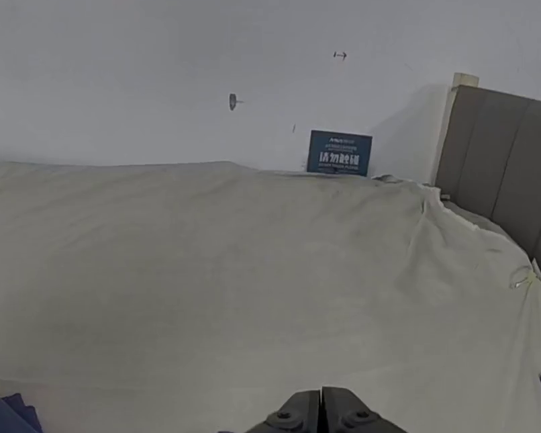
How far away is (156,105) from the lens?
3.248ft

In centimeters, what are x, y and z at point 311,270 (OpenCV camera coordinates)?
(5.8, 7.8, 53.9)

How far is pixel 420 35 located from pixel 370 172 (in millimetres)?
422

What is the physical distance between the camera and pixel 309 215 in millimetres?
727

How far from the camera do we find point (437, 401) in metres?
0.32

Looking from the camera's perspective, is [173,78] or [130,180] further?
[173,78]

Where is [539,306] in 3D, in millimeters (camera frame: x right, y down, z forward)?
(368, 125, 427)

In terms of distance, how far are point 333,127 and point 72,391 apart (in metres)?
0.90

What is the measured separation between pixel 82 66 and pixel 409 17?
2.967 feet

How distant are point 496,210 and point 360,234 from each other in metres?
0.29

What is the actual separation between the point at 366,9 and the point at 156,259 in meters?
0.82

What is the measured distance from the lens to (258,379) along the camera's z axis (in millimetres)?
353

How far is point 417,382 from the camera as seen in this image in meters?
0.34

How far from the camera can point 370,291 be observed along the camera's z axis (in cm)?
49.0

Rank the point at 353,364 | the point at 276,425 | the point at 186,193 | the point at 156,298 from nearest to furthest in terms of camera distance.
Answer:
the point at 276,425, the point at 353,364, the point at 156,298, the point at 186,193

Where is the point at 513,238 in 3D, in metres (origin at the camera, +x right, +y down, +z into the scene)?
(0.442, 0.039, 0.601)

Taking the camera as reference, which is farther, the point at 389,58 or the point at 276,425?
the point at 389,58

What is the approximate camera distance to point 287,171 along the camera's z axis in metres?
1.00

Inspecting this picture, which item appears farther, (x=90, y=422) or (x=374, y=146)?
(x=374, y=146)

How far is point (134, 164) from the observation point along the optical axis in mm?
1050

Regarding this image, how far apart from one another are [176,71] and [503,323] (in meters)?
0.94

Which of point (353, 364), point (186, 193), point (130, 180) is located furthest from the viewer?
point (130, 180)

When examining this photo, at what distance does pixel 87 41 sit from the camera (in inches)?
35.93
